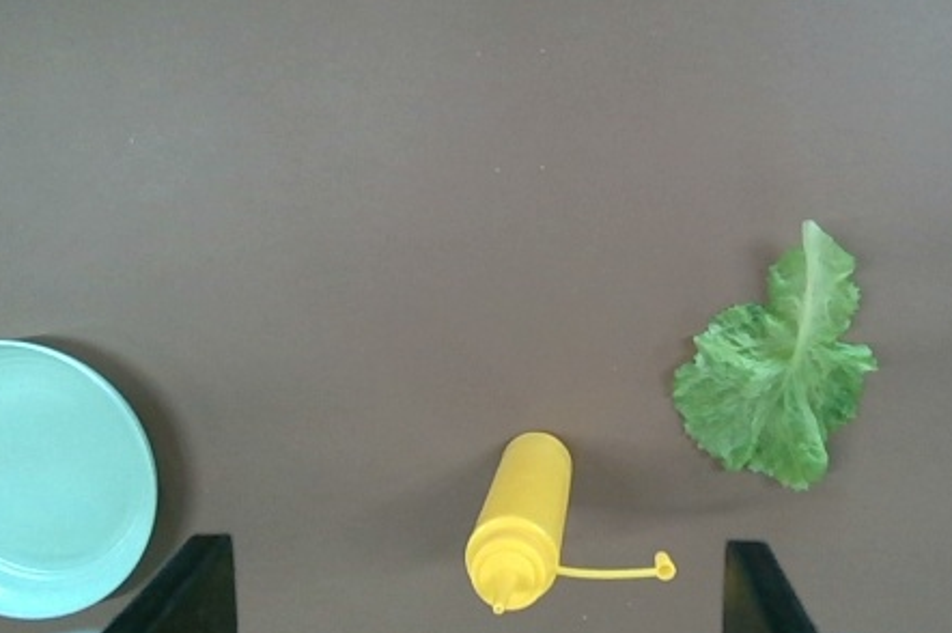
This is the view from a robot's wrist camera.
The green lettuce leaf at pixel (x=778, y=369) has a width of 5.3 inches.
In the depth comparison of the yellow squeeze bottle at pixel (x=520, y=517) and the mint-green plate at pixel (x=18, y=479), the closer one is the yellow squeeze bottle.
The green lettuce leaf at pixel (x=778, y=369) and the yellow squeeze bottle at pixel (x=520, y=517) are 7.7 inches apart.
